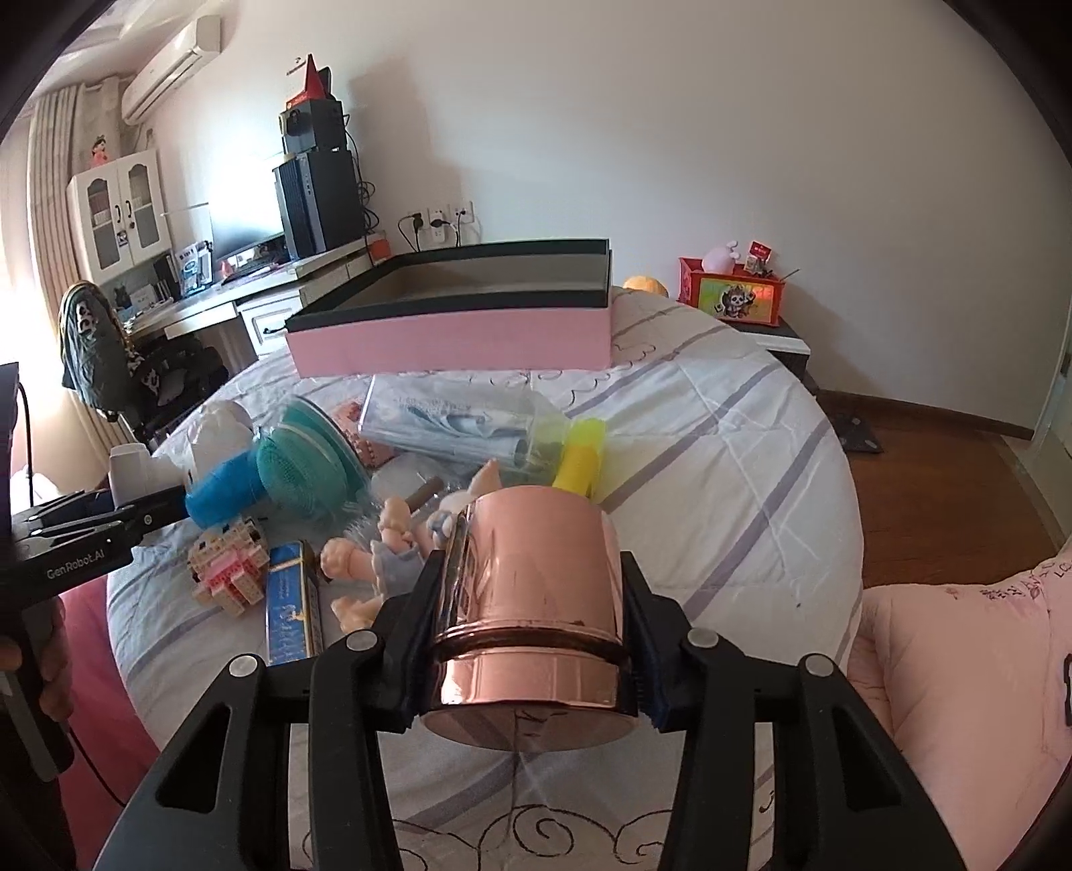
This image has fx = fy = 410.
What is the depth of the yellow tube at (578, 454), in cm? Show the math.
Real size ≈ 1.9 cm
Edge pixels: (562, 450), (602, 461)
Size in the image = √((602 - 562)² + (461 - 450)²) = 41 px
Depth = focal length · real size / size in the image = 410 · 1.9 / 41 = 19.0 cm
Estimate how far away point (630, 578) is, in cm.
9.8
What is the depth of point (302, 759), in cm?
9.5
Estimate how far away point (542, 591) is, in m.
0.081
